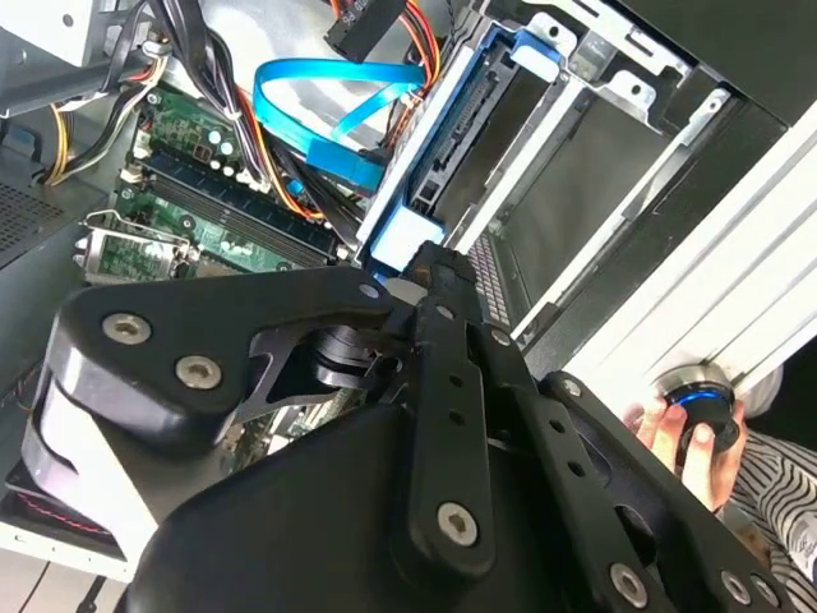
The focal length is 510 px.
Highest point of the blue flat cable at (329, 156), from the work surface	8 in.
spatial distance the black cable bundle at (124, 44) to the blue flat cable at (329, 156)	6 in.
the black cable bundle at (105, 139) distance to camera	13 in.
